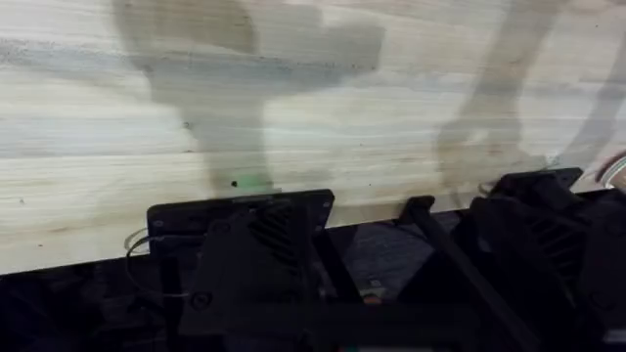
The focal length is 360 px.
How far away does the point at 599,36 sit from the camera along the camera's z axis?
415 mm

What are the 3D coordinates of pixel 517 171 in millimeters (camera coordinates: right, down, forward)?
(321, -12, 551)

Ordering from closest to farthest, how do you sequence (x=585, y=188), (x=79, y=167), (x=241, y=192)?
(x=79, y=167), (x=241, y=192), (x=585, y=188)

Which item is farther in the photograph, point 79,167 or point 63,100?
point 79,167

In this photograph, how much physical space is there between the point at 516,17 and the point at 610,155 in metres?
0.451

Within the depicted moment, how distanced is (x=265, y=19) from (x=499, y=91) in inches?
11.54

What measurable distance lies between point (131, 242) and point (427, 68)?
346 millimetres

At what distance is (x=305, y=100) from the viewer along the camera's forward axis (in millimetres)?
326

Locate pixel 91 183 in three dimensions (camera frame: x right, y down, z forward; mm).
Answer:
(-186, 3, 302)

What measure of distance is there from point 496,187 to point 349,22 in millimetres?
398

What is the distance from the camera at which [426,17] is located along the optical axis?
31.5 cm

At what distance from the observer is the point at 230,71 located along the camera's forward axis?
283 millimetres

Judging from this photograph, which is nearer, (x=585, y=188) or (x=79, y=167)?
(x=79, y=167)

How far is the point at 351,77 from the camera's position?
0.328 meters

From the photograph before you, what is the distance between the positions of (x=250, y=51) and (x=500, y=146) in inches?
14.80

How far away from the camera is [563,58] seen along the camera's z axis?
1.370 feet

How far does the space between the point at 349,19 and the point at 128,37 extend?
166 millimetres

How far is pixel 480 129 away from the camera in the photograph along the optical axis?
1.472 ft

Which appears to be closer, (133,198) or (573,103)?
(133,198)

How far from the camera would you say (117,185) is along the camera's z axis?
31.3 cm

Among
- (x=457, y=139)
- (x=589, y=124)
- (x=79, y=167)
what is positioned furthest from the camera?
(x=589, y=124)

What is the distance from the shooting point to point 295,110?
0.330 metres

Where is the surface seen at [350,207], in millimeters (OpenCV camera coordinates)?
(52, 36, 458)
